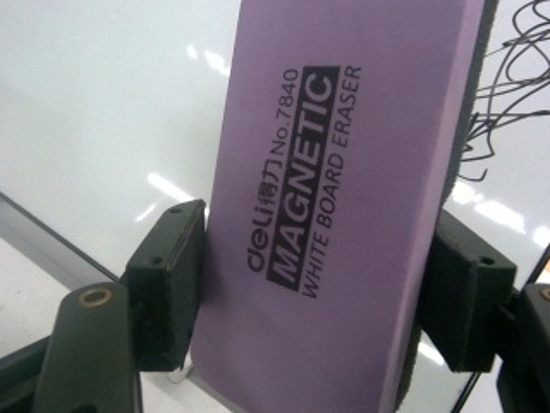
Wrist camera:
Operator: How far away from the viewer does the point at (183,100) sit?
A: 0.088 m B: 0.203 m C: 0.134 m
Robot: B
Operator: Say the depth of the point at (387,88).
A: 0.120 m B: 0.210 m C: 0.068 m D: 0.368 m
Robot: C
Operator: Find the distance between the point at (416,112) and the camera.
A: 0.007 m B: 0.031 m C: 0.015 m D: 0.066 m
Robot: D
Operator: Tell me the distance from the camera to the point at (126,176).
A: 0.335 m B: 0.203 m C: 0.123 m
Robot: B
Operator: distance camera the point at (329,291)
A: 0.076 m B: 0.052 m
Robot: A
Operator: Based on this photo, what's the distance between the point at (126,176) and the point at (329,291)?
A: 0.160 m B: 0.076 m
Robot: A
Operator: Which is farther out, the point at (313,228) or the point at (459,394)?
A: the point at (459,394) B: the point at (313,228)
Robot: A
